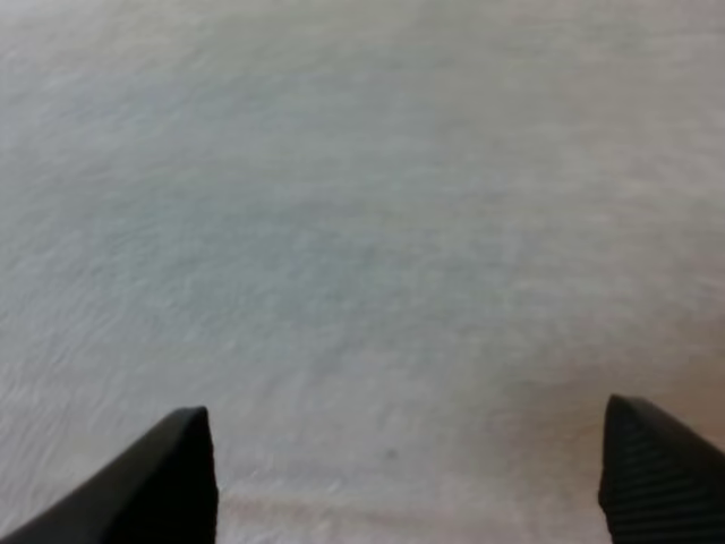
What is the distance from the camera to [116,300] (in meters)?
0.429

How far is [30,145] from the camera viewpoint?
1.569 ft

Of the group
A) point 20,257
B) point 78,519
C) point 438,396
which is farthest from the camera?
point 20,257

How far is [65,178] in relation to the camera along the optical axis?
46.4cm

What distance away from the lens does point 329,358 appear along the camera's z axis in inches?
15.45

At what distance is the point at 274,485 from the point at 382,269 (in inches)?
5.31

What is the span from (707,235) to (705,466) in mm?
329

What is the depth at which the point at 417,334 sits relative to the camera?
0.388m

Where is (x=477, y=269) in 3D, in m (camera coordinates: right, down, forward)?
(0.061, -0.008, 0.393)

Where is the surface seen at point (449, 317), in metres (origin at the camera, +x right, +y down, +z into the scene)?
(0.044, 0.020, 0.387)

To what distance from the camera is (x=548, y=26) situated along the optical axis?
0.435 m

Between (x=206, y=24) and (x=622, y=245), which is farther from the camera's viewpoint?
(x=206, y=24)

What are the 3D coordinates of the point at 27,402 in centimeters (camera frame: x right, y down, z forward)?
(-20.6, 7.2, 41.8)

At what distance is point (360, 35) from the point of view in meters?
0.458

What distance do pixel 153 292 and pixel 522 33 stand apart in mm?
282

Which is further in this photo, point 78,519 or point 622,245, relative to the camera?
point 622,245

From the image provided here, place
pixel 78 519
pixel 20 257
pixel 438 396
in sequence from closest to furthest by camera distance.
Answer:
pixel 78 519 < pixel 438 396 < pixel 20 257

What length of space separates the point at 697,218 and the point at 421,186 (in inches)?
6.05

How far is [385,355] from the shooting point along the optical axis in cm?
38.7

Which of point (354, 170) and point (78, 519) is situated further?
point (354, 170)

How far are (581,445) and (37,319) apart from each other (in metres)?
0.331

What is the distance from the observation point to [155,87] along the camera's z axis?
1.555ft

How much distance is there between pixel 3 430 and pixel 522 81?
0.378m
